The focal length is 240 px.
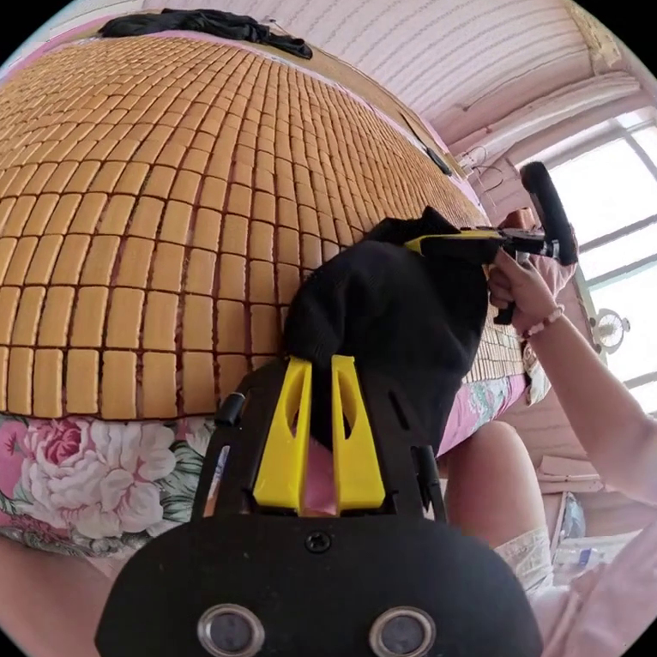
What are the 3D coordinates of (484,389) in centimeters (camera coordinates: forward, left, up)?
(41.0, -30.9, -11.5)

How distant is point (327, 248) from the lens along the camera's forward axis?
245 mm

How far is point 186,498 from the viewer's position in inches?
4.28

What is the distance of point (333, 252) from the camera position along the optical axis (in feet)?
0.81

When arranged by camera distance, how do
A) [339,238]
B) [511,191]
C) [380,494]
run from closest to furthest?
[380,494] → [339,238] → [511,191]

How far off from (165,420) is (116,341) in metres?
0.06

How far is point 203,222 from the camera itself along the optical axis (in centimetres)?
17.1

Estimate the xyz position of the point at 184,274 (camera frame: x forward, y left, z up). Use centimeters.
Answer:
(15.1, 10.0, 4.0)

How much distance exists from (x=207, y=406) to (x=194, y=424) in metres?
0.01

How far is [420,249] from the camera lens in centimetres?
23.8

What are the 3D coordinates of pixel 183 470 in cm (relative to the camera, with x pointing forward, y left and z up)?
(11.4, 8.9, -8.4)

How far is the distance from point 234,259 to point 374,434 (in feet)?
0.53

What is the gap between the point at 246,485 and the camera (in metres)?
0.06

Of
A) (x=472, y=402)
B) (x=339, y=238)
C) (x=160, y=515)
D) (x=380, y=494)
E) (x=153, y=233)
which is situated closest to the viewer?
(x=380, y=494)

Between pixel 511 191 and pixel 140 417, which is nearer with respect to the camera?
pixel 140 417

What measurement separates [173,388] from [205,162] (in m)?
0.21

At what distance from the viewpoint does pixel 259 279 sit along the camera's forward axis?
0.611ft

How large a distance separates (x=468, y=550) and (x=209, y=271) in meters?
0.20

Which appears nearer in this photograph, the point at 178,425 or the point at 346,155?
the point at 178,425

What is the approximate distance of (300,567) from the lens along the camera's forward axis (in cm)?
3.5

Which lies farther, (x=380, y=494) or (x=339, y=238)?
(x=339, y=238)

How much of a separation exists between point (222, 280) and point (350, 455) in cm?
15.0

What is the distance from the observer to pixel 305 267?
0.717ft
